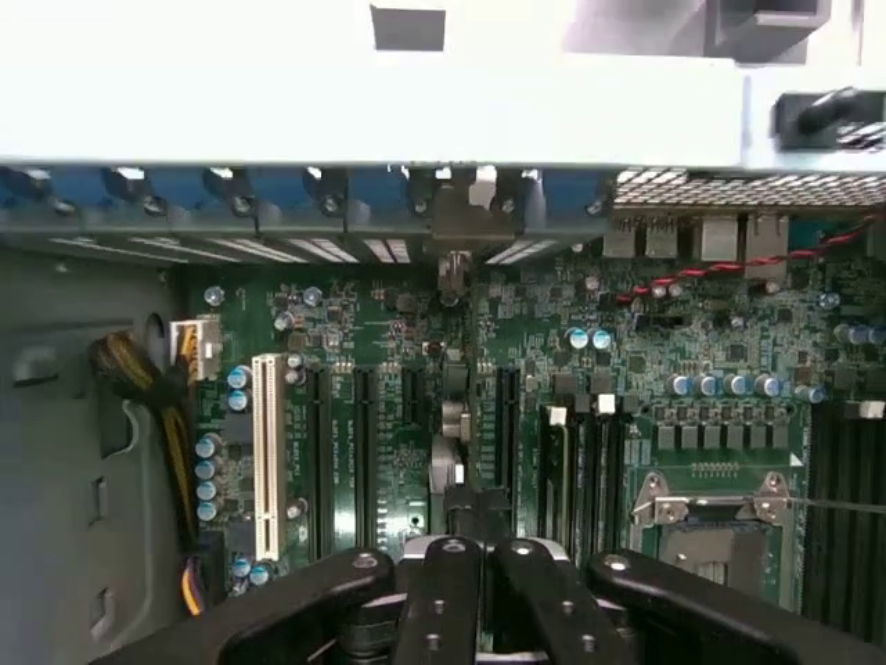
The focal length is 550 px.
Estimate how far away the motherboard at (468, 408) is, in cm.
24.6
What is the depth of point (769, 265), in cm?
21.2
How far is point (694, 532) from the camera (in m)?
0.245
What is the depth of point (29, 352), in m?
0.148
